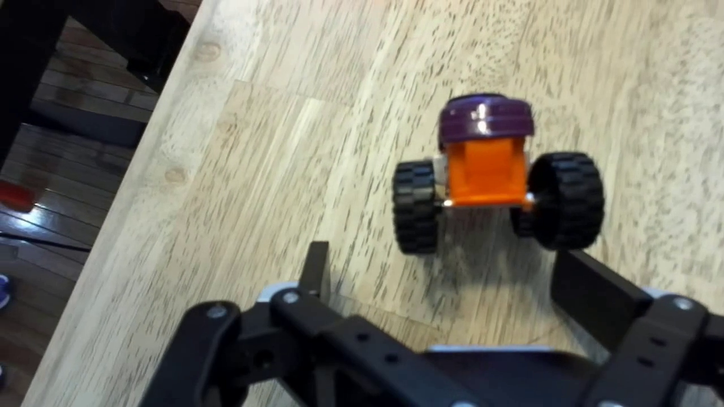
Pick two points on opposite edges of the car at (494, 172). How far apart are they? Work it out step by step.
True size: about 5.5 cm
Edges: (394, 175), (598, 169)
Size in the image = sqrt((598 - 394)^2 + (175 - 169)^2) = 204 px
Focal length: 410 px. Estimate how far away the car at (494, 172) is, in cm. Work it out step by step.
Distance = focal length * true size / size in the image = 410 * 5.5 / 204 = 11.1 cm
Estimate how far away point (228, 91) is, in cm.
20.4
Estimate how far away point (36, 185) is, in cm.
138.4
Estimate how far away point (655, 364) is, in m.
0.08
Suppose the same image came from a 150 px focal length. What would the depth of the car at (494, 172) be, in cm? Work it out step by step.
Distance = focal length * true size / size in the image = 150 * 5.5 / 204 = 4.0 cm
